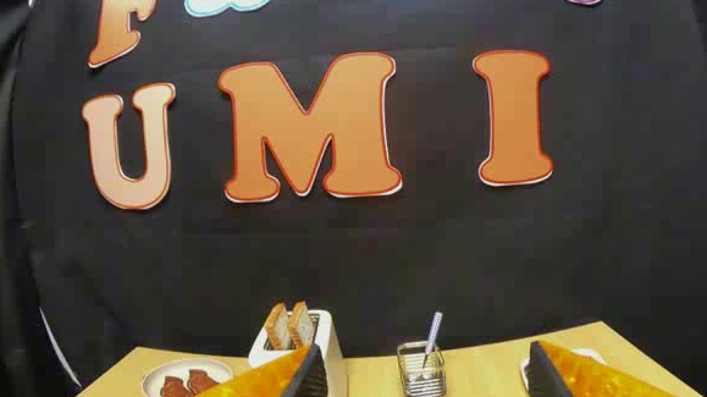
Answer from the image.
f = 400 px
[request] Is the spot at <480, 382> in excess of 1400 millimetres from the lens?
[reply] no
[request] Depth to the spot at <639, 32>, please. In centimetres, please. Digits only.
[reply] 67
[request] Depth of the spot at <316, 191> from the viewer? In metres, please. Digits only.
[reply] 0.76
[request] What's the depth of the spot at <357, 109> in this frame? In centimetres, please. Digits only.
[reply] 74
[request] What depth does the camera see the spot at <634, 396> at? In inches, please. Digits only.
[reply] 3
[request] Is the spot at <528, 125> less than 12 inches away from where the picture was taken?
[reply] no
